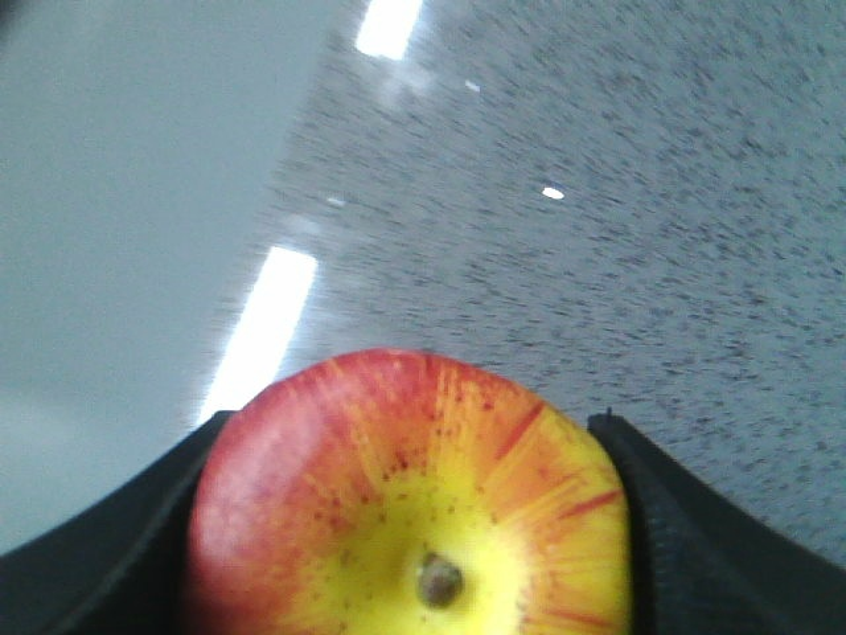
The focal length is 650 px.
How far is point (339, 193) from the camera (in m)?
0.308
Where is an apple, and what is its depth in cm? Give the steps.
Location: (394, 492)
Endpoints: (197, 492), (623, 492)
Size in the image = 623 − 197 = 426 px
Physical size ≈ 5.7 cm
Distance = focal length × physical size / size in the image = 650 × 5.7 / 426 = 8.7 cm
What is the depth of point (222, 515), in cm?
8.4
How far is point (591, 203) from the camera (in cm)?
29.1
